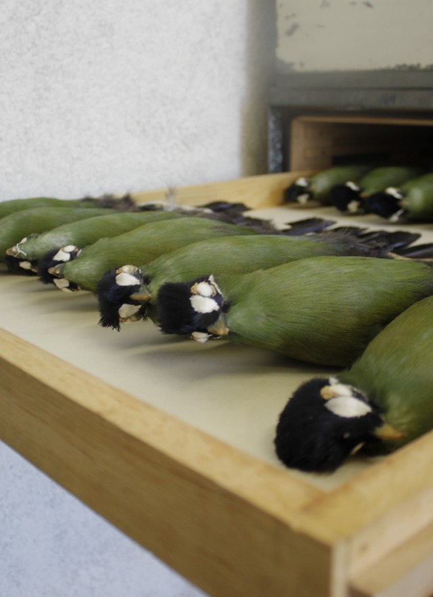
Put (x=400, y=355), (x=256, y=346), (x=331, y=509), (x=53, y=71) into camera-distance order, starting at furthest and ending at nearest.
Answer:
(x=53, y=71) → (x=256, y=346) → (x=400, y=355) → (x=331, y=509)

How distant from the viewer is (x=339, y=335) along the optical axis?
0.56 meters

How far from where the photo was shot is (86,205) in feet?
3.60

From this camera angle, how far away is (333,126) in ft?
5.68

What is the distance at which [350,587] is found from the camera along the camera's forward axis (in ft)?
1.09

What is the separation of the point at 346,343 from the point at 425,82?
960mm

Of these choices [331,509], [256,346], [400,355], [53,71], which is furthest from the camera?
[53,71]

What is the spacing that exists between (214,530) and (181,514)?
0.03 m

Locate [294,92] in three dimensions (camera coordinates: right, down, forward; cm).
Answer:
(18, -47, 160)

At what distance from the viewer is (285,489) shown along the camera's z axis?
1.23 feet

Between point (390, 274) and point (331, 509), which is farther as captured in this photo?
point (390, 274)

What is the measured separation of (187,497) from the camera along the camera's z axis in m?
0.41

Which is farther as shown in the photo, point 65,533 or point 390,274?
point 65,533

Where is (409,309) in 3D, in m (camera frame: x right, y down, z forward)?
(0.15, 0.01, 0.54)

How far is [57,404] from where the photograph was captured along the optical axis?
533mm

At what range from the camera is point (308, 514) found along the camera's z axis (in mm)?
346

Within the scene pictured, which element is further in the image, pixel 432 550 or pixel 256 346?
pixel 256 346

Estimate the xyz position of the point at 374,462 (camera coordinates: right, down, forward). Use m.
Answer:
(0.10, 0.11, 0.45)

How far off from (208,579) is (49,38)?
1.14 meters

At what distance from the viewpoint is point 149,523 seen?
0.45m

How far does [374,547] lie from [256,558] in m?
0.06

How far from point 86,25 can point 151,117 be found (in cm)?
24

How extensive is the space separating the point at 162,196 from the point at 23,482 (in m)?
0.61
